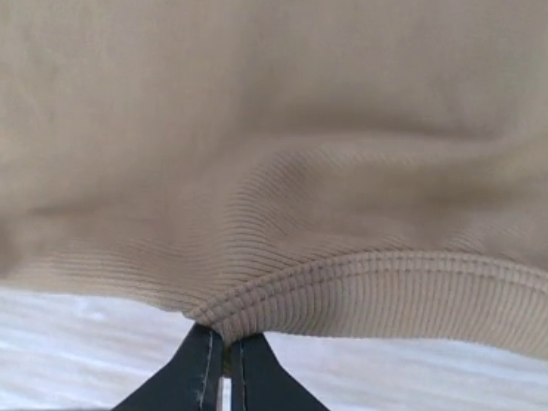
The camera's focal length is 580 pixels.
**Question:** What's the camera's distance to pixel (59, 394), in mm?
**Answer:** Maybe 226 millimetres.

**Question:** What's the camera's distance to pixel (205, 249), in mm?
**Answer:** Maybe 170 millimetres.

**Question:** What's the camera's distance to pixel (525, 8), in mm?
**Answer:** Maybe 173 millimetres.

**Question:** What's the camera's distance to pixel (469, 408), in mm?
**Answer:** Maybe 210 millimetres.

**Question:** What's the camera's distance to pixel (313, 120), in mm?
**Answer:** Maybe 185 millimetres.

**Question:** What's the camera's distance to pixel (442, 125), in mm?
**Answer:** Maybe 182 millimetres.

